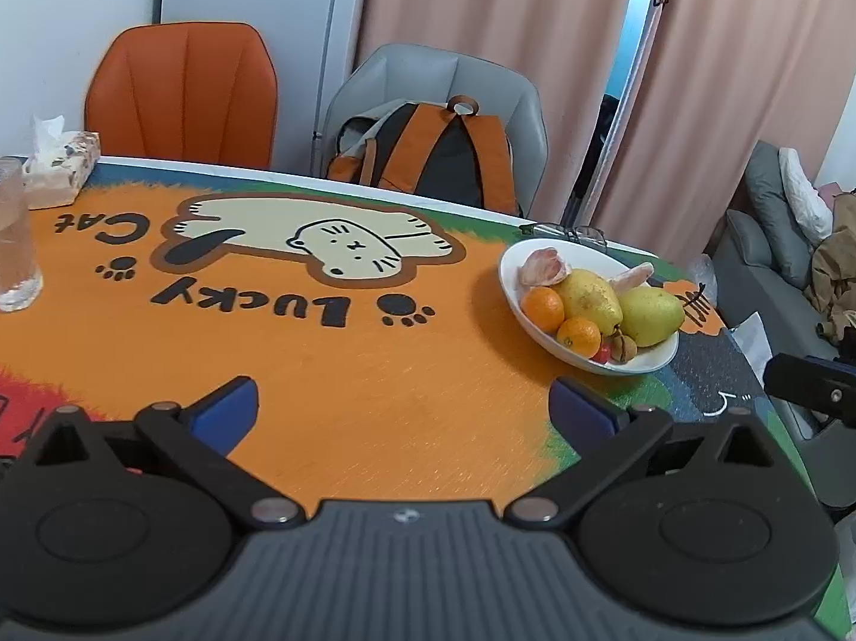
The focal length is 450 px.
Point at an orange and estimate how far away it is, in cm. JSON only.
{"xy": [543, 305], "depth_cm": 37.9}
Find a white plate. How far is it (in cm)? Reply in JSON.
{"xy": [593, 257], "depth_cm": 49.5}
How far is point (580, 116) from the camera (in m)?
1.555
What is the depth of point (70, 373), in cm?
26.5
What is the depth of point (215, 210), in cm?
48.6
